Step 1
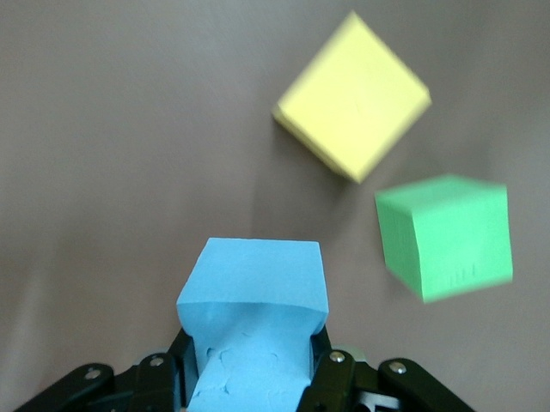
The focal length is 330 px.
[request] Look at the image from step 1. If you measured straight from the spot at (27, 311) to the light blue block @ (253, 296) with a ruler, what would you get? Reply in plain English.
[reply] I get 0.227m.
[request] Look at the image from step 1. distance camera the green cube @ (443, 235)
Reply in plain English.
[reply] 0.203m.
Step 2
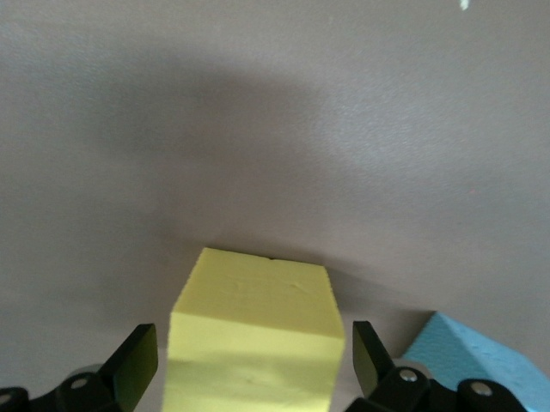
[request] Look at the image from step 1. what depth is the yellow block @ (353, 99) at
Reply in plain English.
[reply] Looks like 0.179m.
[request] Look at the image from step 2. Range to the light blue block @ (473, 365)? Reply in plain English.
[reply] It's 0.144m away.
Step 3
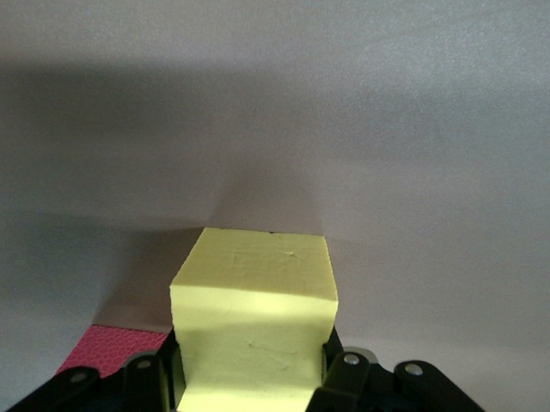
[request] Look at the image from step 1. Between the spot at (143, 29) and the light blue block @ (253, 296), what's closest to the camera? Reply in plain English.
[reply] The light blue block @ (253, 296) is the nearer one.
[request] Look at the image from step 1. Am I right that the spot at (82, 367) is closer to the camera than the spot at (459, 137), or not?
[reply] yes
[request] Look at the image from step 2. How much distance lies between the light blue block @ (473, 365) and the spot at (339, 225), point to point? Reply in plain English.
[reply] Looks like 0.084m.
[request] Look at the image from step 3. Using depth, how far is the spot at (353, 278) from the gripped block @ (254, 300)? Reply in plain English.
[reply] 0.083m
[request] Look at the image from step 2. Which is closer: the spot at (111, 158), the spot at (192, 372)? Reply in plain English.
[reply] The spot at (192, 372) is closest.
